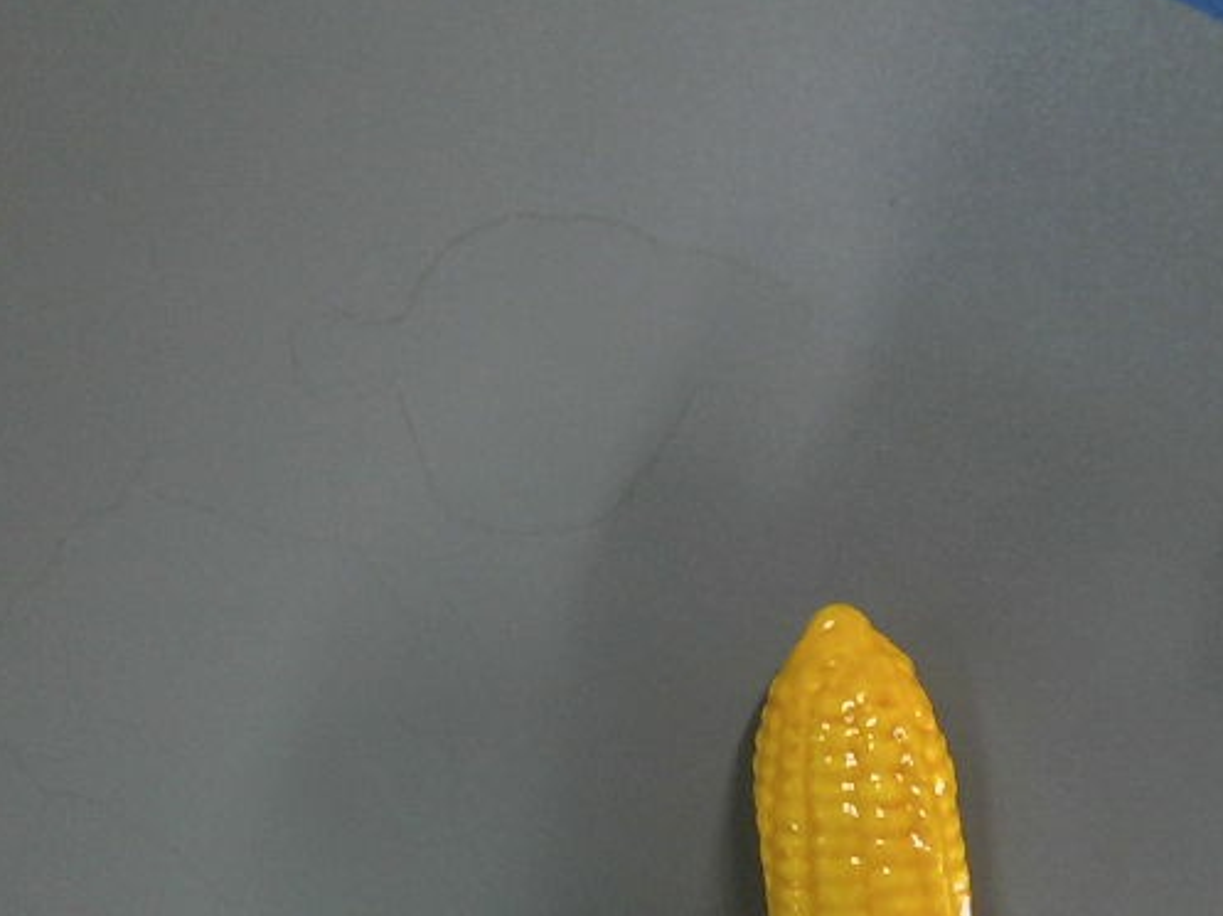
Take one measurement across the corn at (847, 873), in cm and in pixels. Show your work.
Actual size ≈ 3.6 cm
Endpoints: (765, 882), (966, 862)
Size in the image = sqrt((966 - 765)^2 + (882 - 862)^2) = 202 px
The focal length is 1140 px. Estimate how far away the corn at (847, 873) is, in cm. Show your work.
Depth = focal length * actual size / size in the image = 1140 * 3.6 / 202 = 20.3 cm
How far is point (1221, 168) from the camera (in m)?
0.22
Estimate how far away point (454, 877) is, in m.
0.24
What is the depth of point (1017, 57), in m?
0.22
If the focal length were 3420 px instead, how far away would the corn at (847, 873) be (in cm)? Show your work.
Depth = focal length * actual size / size in the image = 3420 * 3.6 / 202 = 61.0 cm
